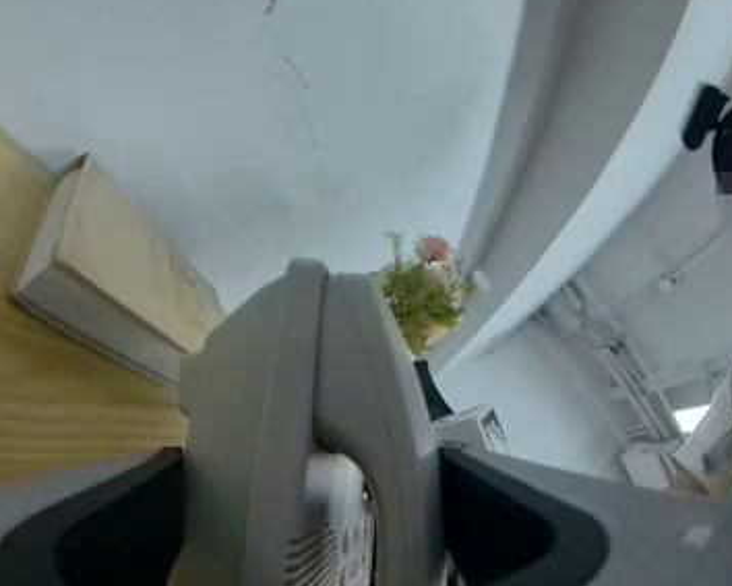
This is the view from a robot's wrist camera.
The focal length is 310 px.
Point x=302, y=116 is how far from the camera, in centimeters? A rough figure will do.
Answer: Looks like 32cm.
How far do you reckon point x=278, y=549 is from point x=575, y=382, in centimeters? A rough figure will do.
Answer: Looks like 428cm.
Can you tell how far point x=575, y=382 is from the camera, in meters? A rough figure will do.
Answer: Roughly 3.36m.
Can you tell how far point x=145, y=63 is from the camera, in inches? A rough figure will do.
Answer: 7in.
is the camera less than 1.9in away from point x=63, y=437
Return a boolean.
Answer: False
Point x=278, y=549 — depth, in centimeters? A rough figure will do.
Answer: I'd estimate 6cm.
